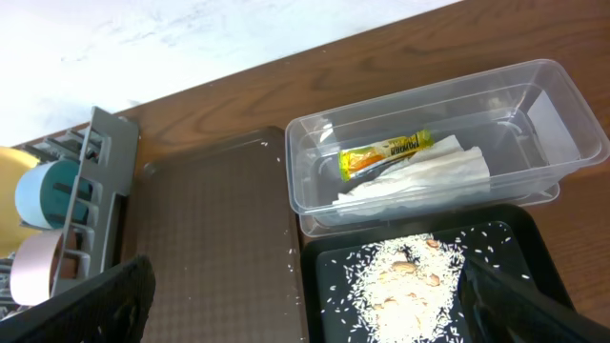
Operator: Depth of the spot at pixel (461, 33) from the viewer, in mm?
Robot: Around 503 mm.
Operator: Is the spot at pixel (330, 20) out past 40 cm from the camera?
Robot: Yes
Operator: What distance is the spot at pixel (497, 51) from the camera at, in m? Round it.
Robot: About 0.47 m from the camera.
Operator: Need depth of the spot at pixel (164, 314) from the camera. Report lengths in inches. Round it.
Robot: Around 18 in.
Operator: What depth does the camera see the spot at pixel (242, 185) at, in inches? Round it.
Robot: I'd say 20 in.
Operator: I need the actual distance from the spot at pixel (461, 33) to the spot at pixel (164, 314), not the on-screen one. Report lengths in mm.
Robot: It's about 640 mm.
